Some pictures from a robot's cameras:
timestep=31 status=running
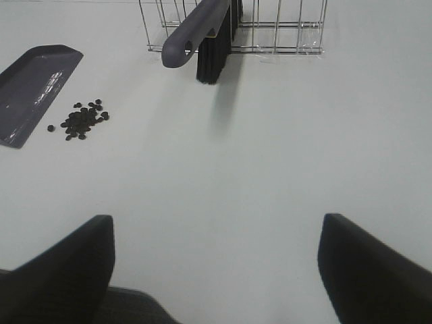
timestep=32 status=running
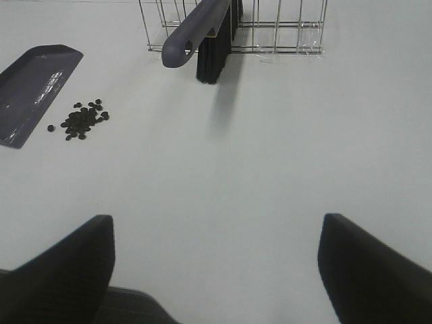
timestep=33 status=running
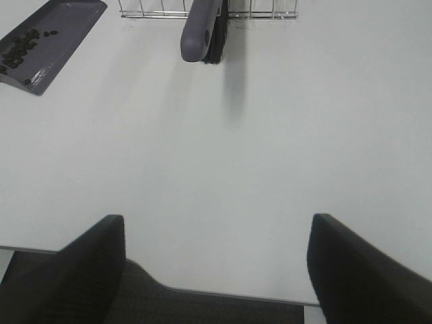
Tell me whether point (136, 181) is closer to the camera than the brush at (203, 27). No
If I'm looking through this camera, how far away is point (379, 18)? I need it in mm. 546
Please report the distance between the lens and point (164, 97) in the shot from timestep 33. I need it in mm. 481
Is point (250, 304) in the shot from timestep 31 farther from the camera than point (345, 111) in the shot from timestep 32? No
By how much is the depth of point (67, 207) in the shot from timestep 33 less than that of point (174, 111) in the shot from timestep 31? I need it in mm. 97
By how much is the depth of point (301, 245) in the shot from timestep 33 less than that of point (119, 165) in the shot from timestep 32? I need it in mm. 77
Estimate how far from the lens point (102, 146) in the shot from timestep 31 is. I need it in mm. 459
